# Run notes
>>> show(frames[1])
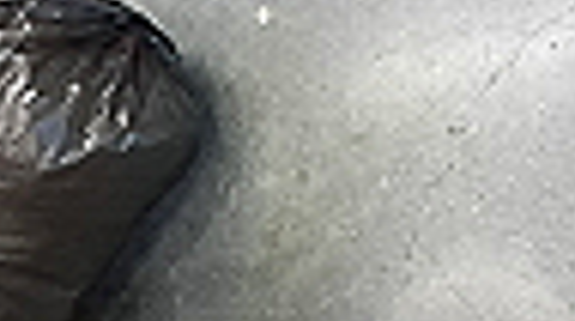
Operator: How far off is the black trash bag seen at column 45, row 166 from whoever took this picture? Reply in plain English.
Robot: Close to 43.5 cm.
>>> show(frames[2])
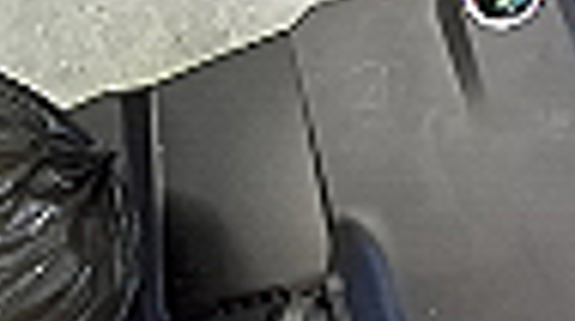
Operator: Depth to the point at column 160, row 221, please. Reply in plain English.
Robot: Approximately 54.4 cm.
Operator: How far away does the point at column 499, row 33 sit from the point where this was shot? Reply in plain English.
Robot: That's 39.5 cm.
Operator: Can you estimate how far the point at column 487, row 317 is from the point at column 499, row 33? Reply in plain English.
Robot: About 20.6 cm, straight-line.
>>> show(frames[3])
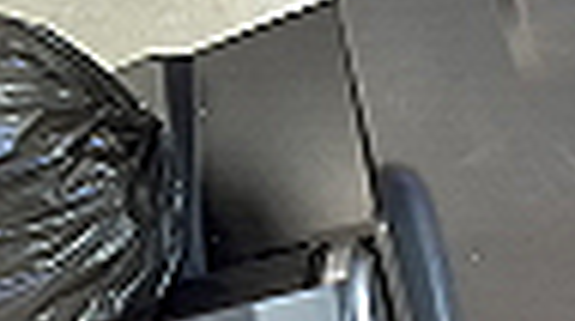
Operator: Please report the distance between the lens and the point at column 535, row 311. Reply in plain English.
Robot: 34.5 cm from the camera.
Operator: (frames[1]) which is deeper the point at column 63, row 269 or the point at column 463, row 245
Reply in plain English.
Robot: Looks like the point at column 63, row 269.
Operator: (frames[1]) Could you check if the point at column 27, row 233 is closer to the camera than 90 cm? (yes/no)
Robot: Yes.
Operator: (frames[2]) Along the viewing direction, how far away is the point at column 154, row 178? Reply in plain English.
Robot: I'd say 55.8 cm.
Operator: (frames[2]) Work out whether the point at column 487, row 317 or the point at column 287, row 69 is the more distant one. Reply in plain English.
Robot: The point at column 287, row 69 is the more distant one.
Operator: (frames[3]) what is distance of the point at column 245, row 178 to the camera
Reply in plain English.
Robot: 48.8 cm from the camera.
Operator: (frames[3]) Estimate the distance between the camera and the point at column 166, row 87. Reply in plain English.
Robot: About 52.9 cm from the camera.
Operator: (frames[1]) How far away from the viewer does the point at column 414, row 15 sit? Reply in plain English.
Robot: 44.3 cm, roughly.
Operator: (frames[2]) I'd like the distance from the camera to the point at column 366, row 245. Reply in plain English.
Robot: Close to 40.3 cm.
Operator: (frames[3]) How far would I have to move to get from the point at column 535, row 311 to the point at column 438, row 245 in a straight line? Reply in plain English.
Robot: They're about 7.5 cm apart.
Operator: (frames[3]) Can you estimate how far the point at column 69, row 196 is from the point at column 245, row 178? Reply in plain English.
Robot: My estimate is 19.1 cm.
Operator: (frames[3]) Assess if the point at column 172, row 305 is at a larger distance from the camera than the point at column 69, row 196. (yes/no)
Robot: Yes.
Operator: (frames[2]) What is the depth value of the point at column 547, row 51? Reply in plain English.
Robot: Looks like 38.0 cm.
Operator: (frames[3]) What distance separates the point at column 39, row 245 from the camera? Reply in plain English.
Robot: It's 30.6 cm away.
